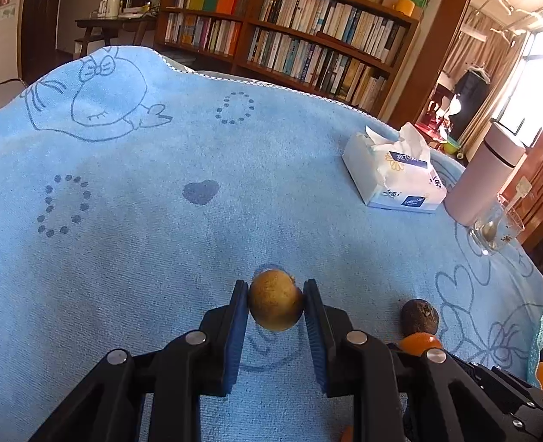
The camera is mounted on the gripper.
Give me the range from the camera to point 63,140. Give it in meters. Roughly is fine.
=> Roughly 0.19 meters from the viewpoint.
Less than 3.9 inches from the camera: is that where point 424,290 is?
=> nope
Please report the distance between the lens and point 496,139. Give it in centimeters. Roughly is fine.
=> 24 centimeters or so.
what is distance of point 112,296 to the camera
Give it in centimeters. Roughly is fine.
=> About 15 centimeters from the camera.
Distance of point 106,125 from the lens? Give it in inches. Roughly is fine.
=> 9 inches from the camera.
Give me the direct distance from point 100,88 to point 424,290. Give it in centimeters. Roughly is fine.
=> About 41 centimeters, straight-line.
